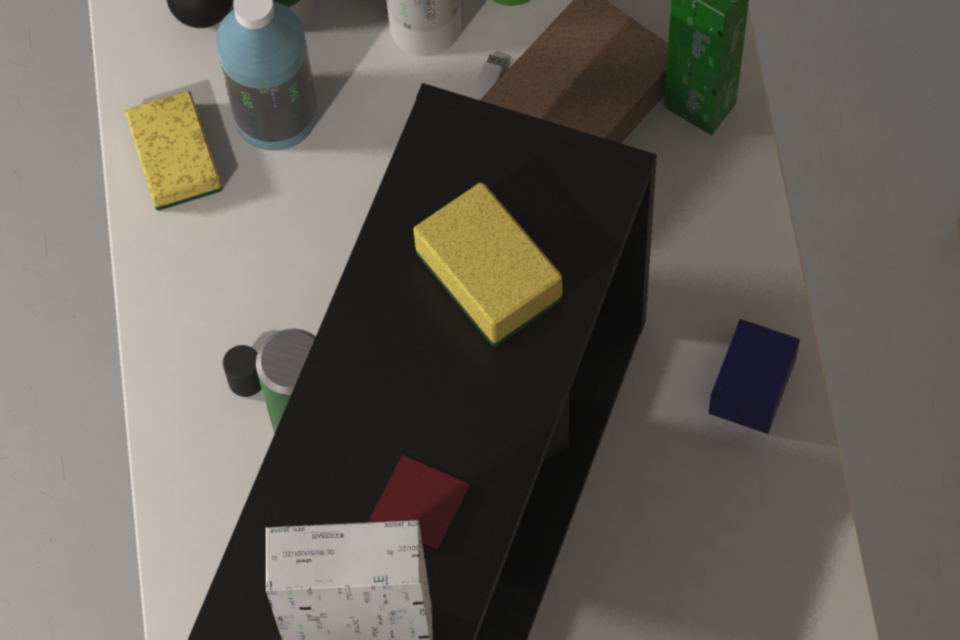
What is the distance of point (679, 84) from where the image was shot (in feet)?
6.970

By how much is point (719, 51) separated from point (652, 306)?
212 millimetres

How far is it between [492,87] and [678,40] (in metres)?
0.166

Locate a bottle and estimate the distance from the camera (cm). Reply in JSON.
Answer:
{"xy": [267, 74], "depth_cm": 205.8}

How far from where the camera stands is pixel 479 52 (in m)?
2.202

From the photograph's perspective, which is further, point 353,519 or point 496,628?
point 496,628

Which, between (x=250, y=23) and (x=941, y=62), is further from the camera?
(x=941, y=62)

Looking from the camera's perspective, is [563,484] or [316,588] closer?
[316,588]

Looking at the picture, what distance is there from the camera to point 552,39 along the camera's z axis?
2.158 meters

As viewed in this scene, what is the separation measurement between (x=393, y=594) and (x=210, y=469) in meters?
0.524

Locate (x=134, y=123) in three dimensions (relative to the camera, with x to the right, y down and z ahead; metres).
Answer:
(-0.282, -0.160, 2.156)

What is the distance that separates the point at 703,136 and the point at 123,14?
0.499m

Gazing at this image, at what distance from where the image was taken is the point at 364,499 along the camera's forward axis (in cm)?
174.1

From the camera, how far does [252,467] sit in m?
2.057

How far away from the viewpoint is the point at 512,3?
2.216m

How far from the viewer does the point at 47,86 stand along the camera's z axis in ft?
10.231

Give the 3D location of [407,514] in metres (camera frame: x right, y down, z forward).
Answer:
(-0.047, 0.127, 1.733)

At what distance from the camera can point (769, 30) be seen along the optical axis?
312.0 centimetres
